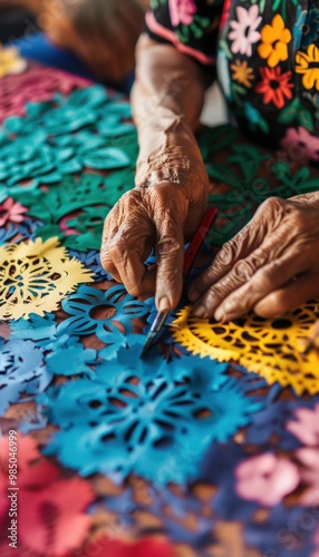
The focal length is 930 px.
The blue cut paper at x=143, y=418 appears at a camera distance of 71cm.
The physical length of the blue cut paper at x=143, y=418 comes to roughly 15cm.
